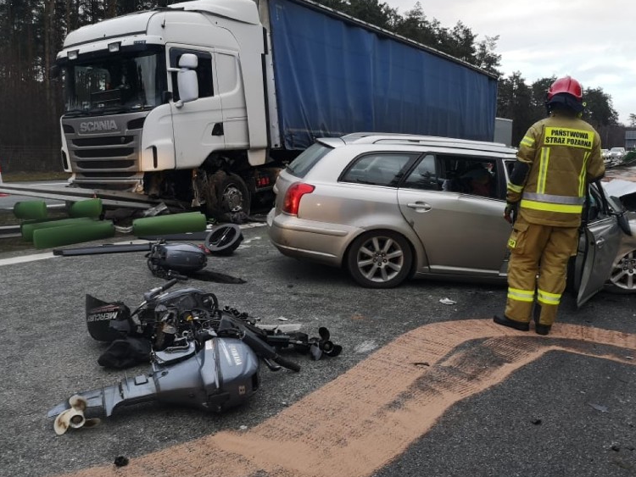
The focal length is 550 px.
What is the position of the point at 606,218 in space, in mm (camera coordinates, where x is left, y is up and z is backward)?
(-2592, 183, -4933)

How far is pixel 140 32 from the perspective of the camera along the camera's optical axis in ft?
26.8

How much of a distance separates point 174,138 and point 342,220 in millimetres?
4169

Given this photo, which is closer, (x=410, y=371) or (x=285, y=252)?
(x=410, y=371)

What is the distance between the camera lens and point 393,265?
17.4 feet

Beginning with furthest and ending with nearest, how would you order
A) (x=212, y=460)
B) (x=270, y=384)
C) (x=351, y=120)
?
(x=351, y=120)
(x=270, y=384)
(x=212, y=460)

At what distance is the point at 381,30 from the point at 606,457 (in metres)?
10.6

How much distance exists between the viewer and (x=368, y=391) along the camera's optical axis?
3.23m

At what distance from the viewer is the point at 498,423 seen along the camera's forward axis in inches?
114

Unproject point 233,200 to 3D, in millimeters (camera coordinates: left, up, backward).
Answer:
(1480, 670, -9650)

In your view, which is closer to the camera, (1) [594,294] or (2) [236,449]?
(2) [236,449]

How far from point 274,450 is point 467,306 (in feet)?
9.34

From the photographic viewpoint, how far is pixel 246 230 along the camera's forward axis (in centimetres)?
895

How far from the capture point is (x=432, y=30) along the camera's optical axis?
5926 cm

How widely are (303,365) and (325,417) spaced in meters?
0.65

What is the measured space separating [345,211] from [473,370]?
6.92 feet

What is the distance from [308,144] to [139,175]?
324cm

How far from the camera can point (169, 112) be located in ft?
26.9

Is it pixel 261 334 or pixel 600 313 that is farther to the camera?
pixel 600 313

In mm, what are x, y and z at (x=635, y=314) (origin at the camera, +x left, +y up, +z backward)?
(-2831, -680, -4899)

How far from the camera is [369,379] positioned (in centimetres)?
339

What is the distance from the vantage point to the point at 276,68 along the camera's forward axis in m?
9.54

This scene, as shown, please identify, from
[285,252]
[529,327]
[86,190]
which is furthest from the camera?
[86,190]
